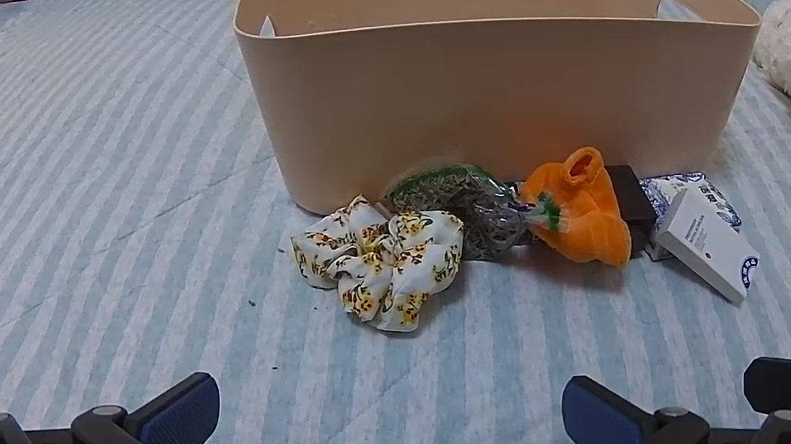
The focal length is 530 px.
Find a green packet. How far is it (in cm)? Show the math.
Location: (463, 206)
Edges: (414, 173), (517, 245)
Apparent size = sqrt((517 - 414)**2 + (245 - 173)**2) = 126 px
Real size ~ 6.0 cm
Distance = focal length * real size / apparent size = 530 * 6.0 / 126 = 25.2 cm
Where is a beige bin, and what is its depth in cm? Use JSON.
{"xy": [489, 90], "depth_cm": 22.8}
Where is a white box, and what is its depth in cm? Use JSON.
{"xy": [708, 242], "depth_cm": 22.8}
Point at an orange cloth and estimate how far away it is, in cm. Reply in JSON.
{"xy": [585, 216], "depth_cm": 22.7}
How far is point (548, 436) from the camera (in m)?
0.197
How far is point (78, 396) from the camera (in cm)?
21.2
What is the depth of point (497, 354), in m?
0.224
